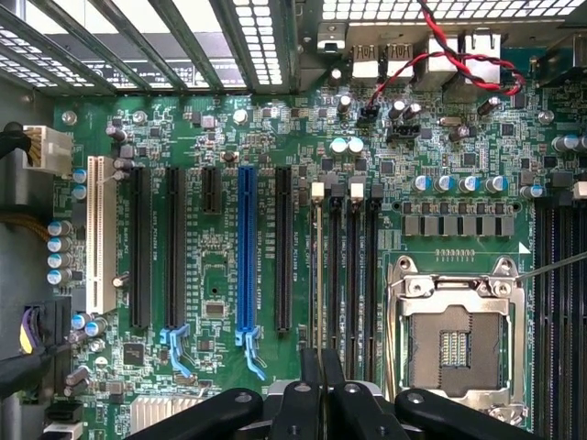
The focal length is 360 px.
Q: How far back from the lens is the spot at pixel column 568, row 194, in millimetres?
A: Roughly 182 millimetres from the viewpoint.
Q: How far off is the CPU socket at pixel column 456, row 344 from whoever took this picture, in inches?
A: Looks like 7.9 inches.
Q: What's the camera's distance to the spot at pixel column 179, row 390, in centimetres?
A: Roughly 20.7 centimetres.
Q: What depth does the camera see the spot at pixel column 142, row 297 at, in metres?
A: I'd estimate 0.204 metres.
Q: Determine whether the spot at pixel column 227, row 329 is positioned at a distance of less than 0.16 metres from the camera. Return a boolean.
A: false
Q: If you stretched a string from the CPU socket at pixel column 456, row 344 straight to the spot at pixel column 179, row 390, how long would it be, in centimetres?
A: roughly 15.9 centimetres
